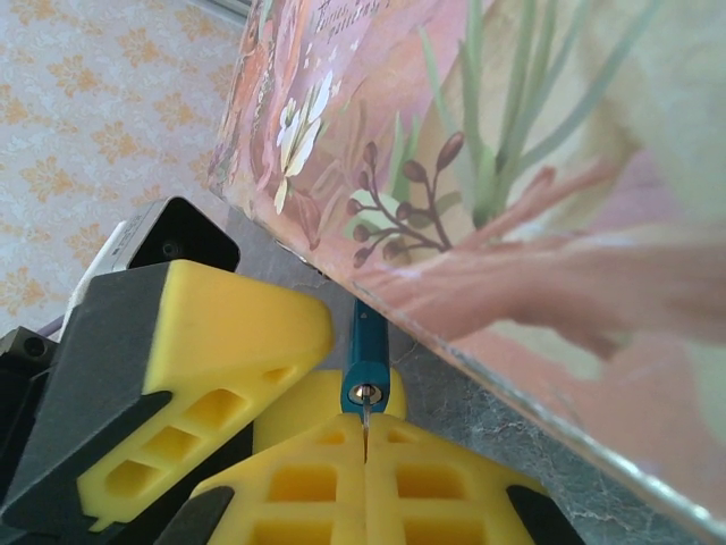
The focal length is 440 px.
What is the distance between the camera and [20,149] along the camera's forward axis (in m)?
0.545

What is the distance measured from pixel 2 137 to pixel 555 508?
69.8 centimetres

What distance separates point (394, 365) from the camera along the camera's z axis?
0.652 ft

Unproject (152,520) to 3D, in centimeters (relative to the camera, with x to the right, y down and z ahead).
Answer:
(-5.9, 6.9, 12.0)

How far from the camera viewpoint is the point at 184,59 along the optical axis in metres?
0.646

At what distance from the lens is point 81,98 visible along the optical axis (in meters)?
0.579

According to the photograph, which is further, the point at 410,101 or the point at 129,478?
the point at 129,478

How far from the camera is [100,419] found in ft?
0.266

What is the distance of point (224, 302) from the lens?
97 mm

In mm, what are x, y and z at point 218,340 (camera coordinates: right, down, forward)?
(-30, 15, 90)

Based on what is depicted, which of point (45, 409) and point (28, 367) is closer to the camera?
point (45, 409)

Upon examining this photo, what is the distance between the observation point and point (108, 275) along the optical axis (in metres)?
0.112

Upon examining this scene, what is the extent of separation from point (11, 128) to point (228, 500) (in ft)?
2.195

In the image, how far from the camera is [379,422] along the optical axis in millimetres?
85

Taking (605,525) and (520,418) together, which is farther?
(520,418)

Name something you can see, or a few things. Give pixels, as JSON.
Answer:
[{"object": "key", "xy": [365, 417]}]

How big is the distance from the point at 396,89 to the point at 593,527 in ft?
0.376

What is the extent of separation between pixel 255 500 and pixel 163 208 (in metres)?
0.139
